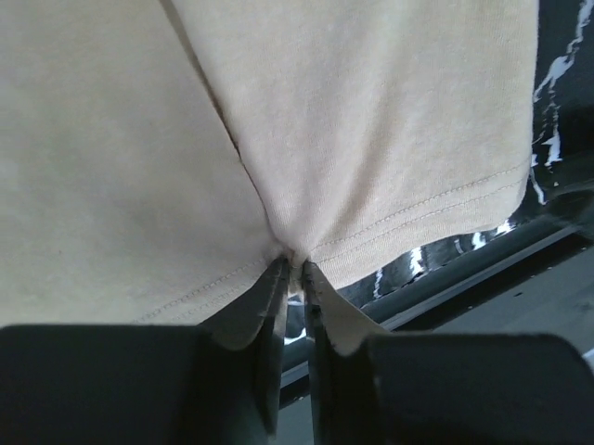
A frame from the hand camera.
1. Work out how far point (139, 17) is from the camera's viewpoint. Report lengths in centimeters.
9.7 cm.
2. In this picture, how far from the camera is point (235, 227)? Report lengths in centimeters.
13.3 cm.
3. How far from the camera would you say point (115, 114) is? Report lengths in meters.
0.105 m.
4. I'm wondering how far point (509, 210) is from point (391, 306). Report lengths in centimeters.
7.6 cm.
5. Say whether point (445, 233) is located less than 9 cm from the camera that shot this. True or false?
False.
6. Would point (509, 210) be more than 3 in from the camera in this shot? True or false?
True.
